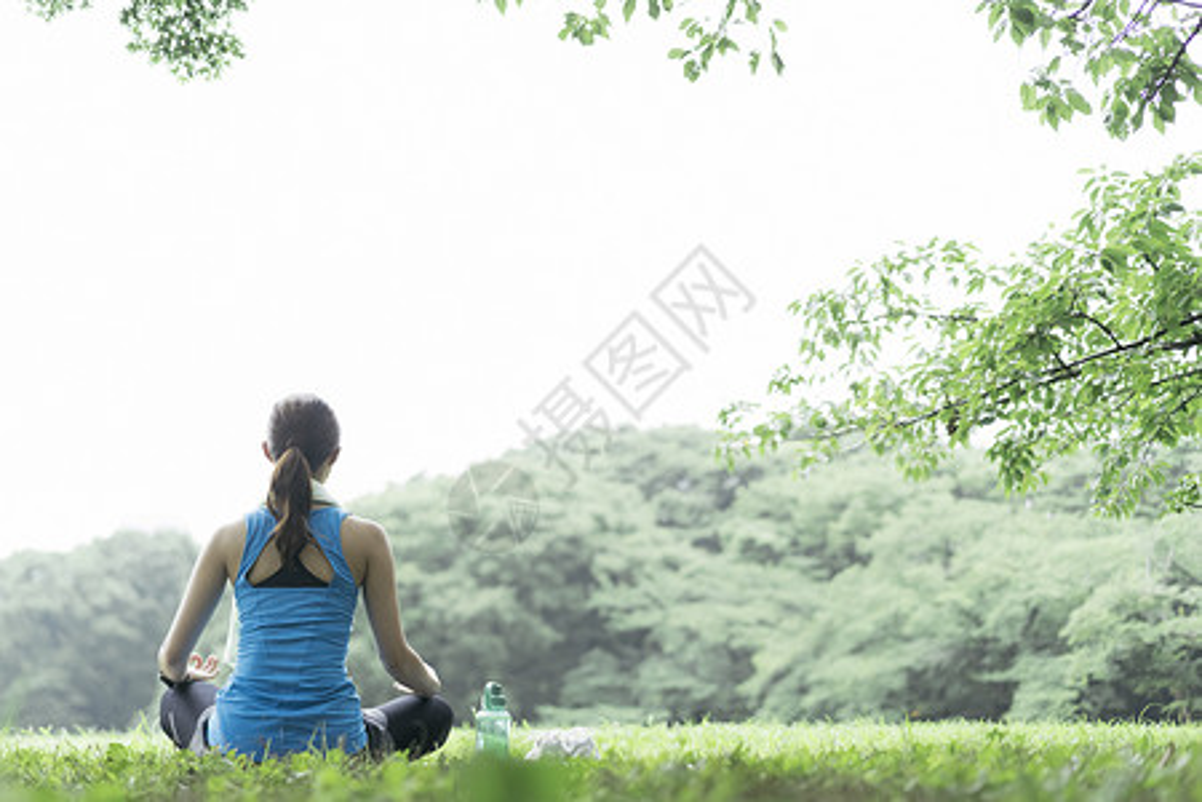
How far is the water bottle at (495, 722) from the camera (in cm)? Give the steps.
Endpoints: (495, 681), (491, 753)
True span ≈ 19.8 cm
Span in the image = √((495 − 491)² + (753 − 681)²) = 72 px
Focal length ≈ 1090 px
Depth = focal length × true span ÷ span in the image = 1090 × 19.8 ÷ 72 = 299.8 cm
